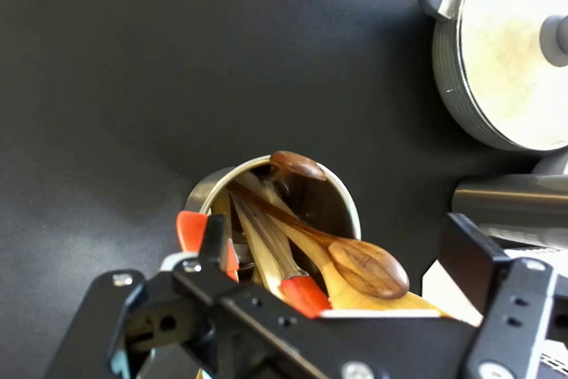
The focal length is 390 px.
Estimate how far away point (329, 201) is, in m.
0.35
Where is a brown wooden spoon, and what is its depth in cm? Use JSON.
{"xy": [370, 268], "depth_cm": 30.6}
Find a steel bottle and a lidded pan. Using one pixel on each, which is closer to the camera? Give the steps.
Steel bottle: at (532, 210), depth ~ 45.3 cm
Lidded pan: at (511, 74), depth ~ 51.1 cm
Comparison: 45.3 < 51.1
Answer: steel bottle
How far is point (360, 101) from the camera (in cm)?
51.7
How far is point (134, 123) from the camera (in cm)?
43.2
